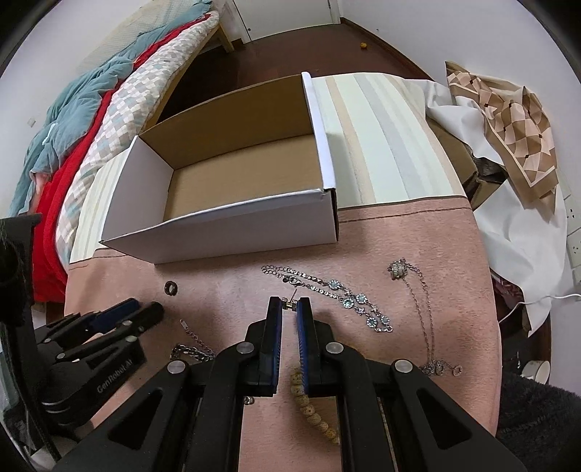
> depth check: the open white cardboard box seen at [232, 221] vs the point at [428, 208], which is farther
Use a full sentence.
For the open white cardboard box seen at [232, 221] versus the point at [428, 208], the deeper object is the point at [428, 208].
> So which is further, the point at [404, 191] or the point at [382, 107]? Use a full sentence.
In this photo, of the point at [404, 191] and the point at [382, 107], the more distant one is the point at [382, 107].
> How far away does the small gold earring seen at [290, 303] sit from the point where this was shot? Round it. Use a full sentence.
Measured from the camera, the small gold earring seen at [290, 303] is 15 cm away.
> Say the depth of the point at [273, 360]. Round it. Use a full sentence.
Seen from the camera, the point at [273, 360] lies at a depth of 7 cm.
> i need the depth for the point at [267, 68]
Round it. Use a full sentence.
From where the picture was taken, the point at [267, 68] is about 109 cm away.
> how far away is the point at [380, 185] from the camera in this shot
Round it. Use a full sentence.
The point at [380, 185] sits 17 cm from the camera.
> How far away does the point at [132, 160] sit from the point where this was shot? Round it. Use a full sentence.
Looking through the camera, the point at [132, 160] is about 17 cm away.
